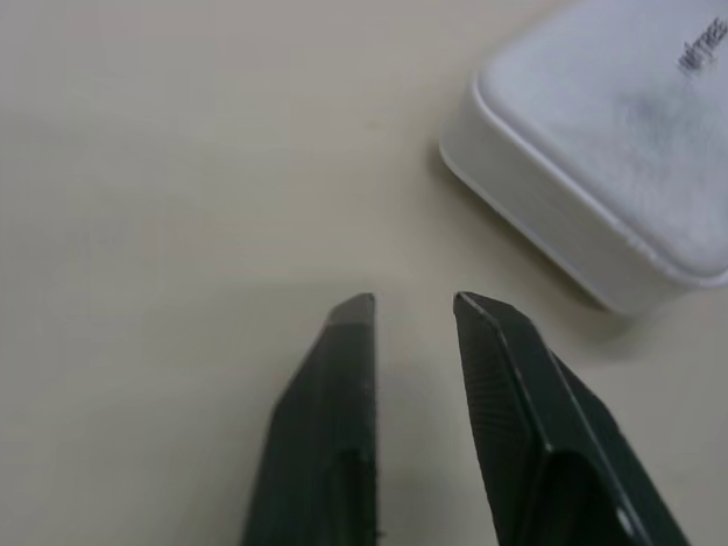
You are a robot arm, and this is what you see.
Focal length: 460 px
Give the depth of the spot at pixel (x=673, y=51) relative to the camera.

0.13 m

What's the camera depth reading for the spot at pixel (x=673, y=134)?

0.12 m

How far off is the spot at pixel (x=518, y=158) from whoever took this picture?

0.12 m

